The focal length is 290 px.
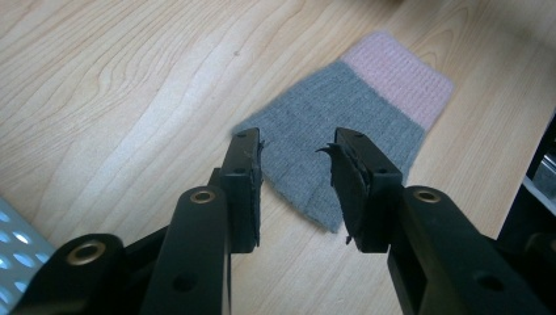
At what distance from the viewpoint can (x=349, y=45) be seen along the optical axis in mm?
234

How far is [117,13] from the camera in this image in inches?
7.93

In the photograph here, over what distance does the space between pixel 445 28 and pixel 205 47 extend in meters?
0.218

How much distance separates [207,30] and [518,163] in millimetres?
269

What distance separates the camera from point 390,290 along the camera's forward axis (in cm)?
18.1

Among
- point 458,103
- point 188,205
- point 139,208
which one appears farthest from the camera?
point 458,103

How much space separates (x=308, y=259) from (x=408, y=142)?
0.371ft

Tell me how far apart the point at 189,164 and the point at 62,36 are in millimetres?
123

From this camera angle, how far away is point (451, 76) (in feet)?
0.803

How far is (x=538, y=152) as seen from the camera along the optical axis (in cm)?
25.0

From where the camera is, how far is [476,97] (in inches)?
9.56

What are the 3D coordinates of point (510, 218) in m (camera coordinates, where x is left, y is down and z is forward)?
(-0.185, 0.048, 0.224)

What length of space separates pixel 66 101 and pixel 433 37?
0.293m

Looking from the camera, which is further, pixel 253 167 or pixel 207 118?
pixel 207 118

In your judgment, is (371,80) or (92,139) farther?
(371,80)

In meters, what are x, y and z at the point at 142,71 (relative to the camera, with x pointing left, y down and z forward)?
(0.092, -0.058, 0.192)

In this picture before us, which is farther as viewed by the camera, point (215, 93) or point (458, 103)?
point (458, 103)

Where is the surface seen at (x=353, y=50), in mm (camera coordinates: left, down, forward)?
(-59, -85, 225)

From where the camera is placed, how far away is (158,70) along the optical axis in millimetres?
194

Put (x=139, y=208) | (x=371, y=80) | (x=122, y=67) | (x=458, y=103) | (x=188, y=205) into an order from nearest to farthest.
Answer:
(x=188, y=205) < (x=139, y=208) < (x=122, y=67) < (x=371, y=80) < (x=458, y=103)

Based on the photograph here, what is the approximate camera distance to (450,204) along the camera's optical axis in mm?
71

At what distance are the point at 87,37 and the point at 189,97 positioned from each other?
0.265ft

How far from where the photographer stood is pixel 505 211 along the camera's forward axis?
0.215 metres
